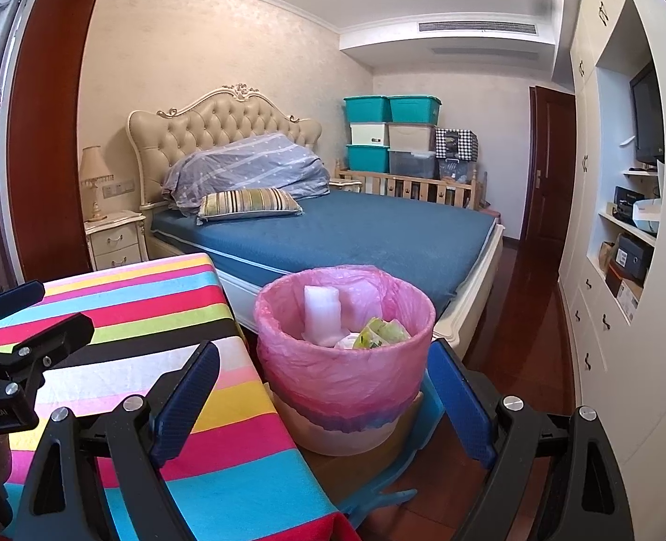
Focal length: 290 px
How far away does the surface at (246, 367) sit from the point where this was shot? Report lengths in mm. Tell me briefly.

Roughly 289 mm.

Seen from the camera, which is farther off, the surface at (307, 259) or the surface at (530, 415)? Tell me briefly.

Probably the surface at (307, 259).

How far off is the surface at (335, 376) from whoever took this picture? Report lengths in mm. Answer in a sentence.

Its depth is about 275 mm.

